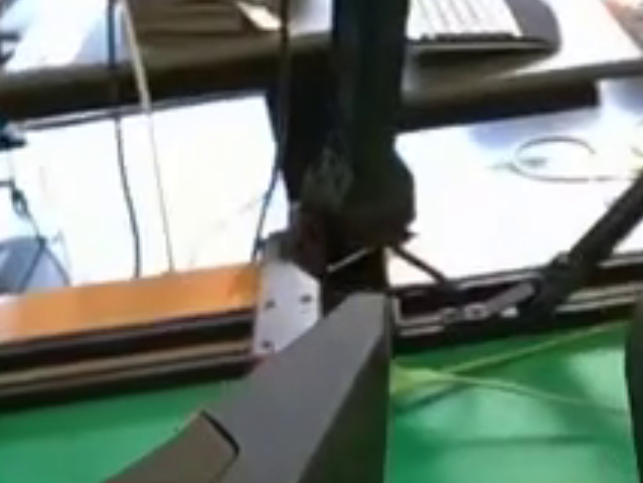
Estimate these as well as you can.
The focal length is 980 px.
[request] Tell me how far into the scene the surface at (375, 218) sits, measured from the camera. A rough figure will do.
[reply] Approximately 71 cm
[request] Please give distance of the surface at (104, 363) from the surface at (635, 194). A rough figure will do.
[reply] Approximately 43 cm
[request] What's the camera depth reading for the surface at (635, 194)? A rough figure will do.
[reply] Approximately 71 cm
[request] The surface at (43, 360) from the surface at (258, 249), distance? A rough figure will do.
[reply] Approximately 21 cm
